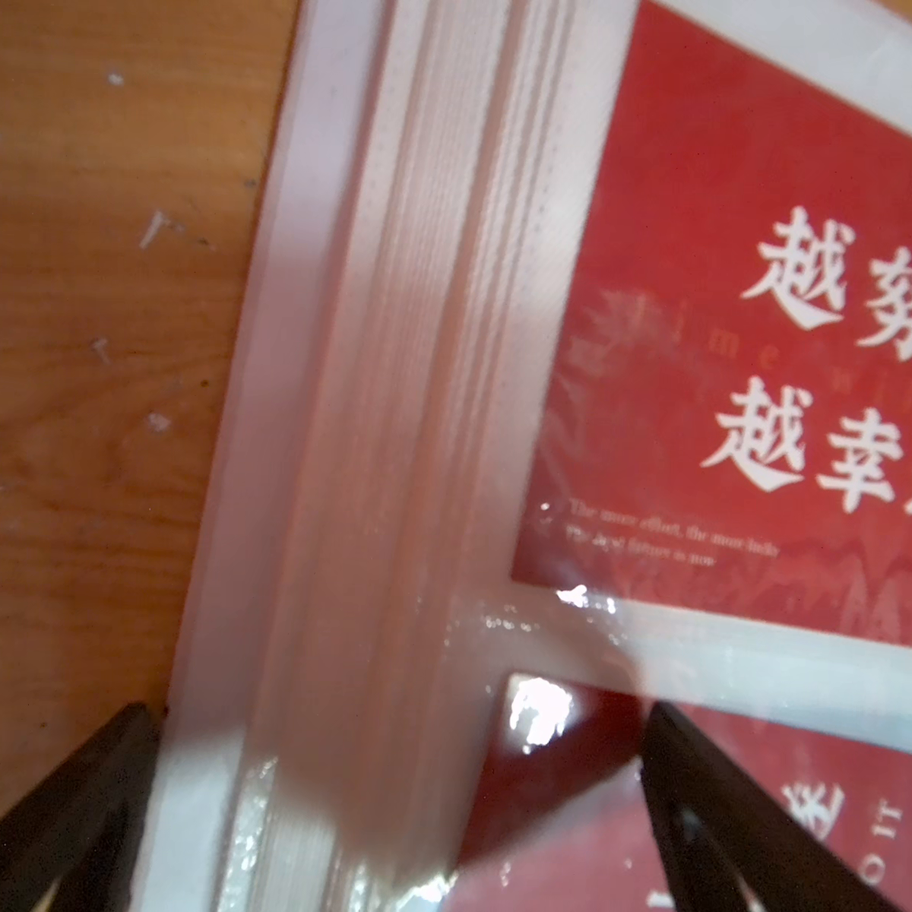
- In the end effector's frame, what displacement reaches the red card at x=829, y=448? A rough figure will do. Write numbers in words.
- Right: nine centimetres; up: four centimetres; forward: three centimetres.
